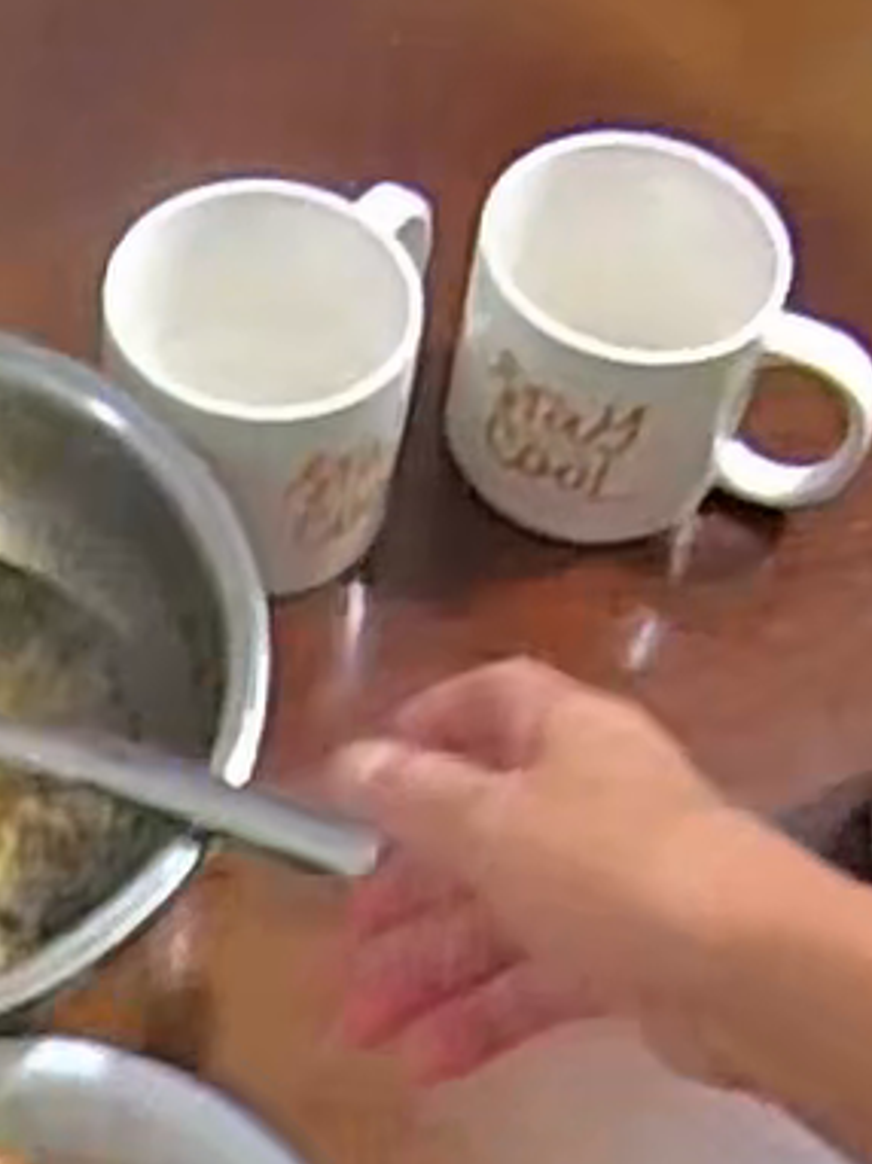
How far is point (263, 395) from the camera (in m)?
0.624
